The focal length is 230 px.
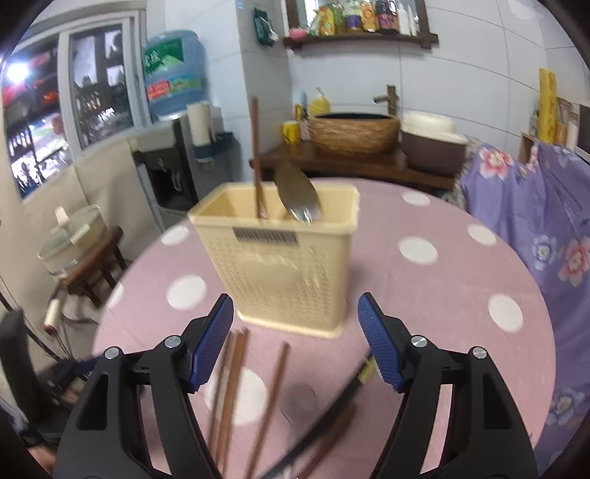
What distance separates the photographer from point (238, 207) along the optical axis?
245mm

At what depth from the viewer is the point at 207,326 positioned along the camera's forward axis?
8.4 cm

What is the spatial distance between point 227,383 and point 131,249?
40.45 inches

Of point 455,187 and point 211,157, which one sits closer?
point 455,187

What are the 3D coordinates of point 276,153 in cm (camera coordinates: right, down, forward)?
(-8.5, -36.8, 93.1)

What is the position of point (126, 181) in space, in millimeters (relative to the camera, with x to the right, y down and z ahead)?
(-795, -265, 823)

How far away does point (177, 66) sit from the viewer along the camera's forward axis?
612mm

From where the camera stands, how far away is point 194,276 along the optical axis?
1.151ft

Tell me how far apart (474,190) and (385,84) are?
68.2cm

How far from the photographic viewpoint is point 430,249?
342 mm

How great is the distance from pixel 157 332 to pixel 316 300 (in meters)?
0.236

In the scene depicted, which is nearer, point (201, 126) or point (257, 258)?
point (257, 258)

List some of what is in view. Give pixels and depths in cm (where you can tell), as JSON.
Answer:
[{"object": "woven basin", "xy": [354, 132], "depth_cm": 69.0}, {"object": "holder", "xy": [280, 265], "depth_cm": 18.7}, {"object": "upright brown chopstick", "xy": [256, 154], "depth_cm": 20.8}, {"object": "purple flowered cloth", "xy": [535, 228]}, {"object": "dark chopstick", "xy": [332, 409], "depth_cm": 17.3}, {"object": "metal spoon", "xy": [297, 189], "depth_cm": 20.3}]

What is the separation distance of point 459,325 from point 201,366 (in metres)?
0.293

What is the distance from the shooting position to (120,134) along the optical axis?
0.748m

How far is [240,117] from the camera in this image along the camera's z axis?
859 mm

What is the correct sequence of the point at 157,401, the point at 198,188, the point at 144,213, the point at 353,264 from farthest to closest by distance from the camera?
the point at 144,213, the point at 198,188, the point at 353,264, the point at 157,401

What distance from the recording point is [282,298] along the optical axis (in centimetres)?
22.1
